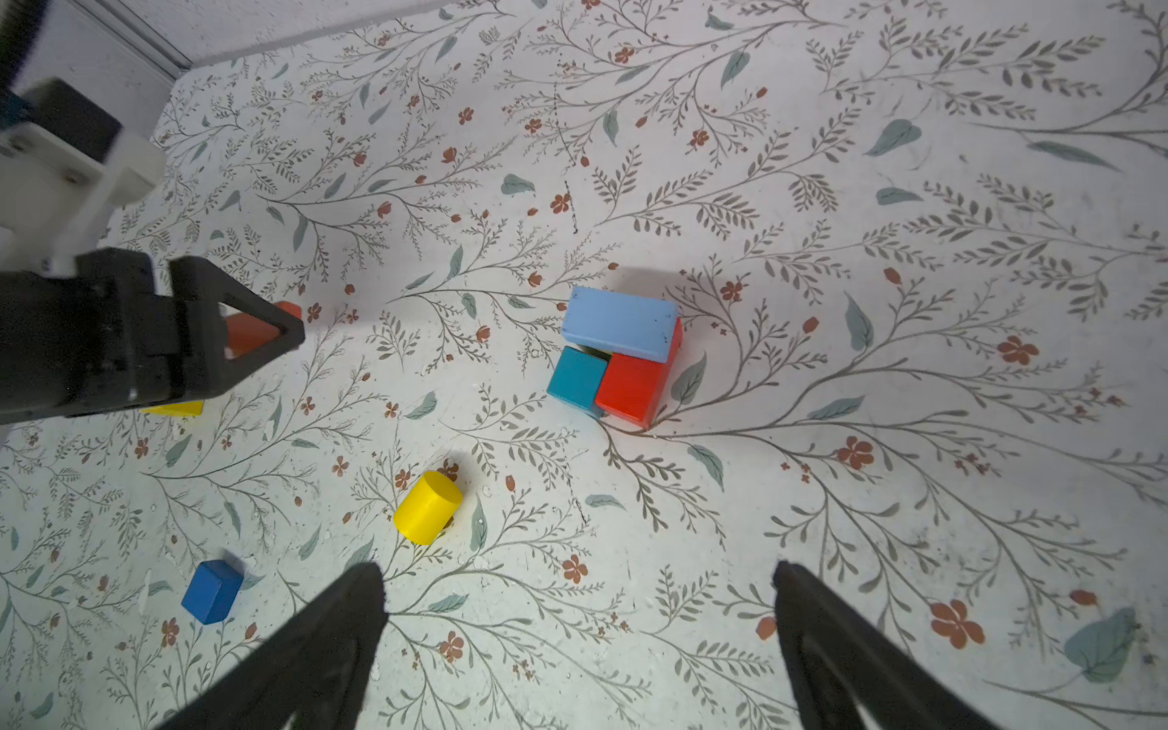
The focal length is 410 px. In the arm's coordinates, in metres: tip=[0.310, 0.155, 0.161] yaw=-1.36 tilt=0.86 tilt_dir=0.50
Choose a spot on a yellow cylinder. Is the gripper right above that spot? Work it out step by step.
Yellow cylinder: at (427, 508)
Going straight down, the gripper lands at: (661, 542)
Offset right in the image ≈ -0.133 m
Offset up in the image ≈ 0.018 m
Image right, in the arm's axes = (cos(yaw), sin(yaw)) = (cos(-1.36), sin(-1.36)) = (0.209, -0.978)
Image up, in the arm's axes = (-sin(yaw), cos(yaw)) = (0.978, 0.209)
Move = offset right × image right + offset up × image up = -0.133 × (0.209, -0.978) + 0.018 × (0.978, 0.209) = (-0.010, 0.134) m
New position = tip + move = (0.310, 0.155) + (-0.010, 0.134) = (0.300, 0.289) m
Length of the move = √((-0.010)² + 0.134²) = 0.134 m
Lined up (within 0.02 m)? 0.134 ≥ 0.02, so no
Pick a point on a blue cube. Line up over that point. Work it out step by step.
Blue cube: at (216, 581)
Going straight down, the gripper lands at: (661, 542)
Offset right in the image ≈ -0.315 m
Offset up in the image ≈ -0.027 m
Image right, in the arm's axes = (cos(yaw), sin(yaw)) = (cos(-1.36), sin(-1.36)) = (0.209, -0.978)
Image up, in the arm's axes = (-sin(yaw), cos(yaw)) = (0.978, 0.209)
Move = offset right × image right + offset up × image up = -0.315 × (0.209, -0.978) + (-0.027) × (0.978, 0.209) = (-0.092, 0.302) m
New position = tip + move = (0.310, 0.155) + (-0.092, 0.302) = (0.218, 0.457) m
Length of the move = √((-0.092)² + 0.302²) = 0.316 m
Lined up already (within 0.02 m)? 0.316 ≥ 0.02, so no
